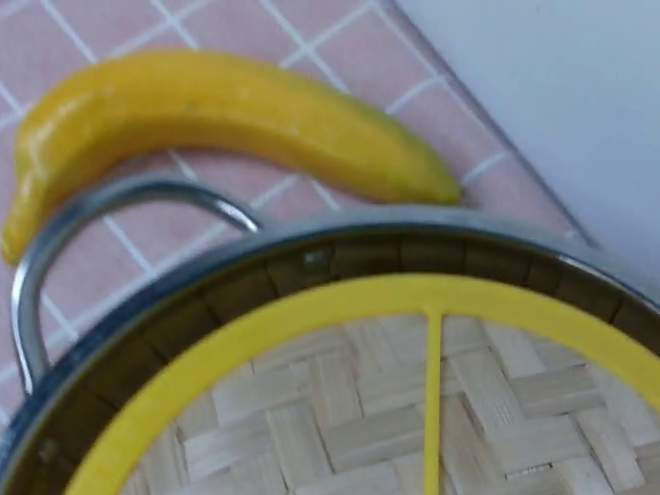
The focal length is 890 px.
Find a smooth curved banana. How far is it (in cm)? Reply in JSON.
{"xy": [148, 101], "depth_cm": 39.9}
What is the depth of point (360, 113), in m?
0.419
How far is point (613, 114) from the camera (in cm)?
36.2
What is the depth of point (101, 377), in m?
0.304
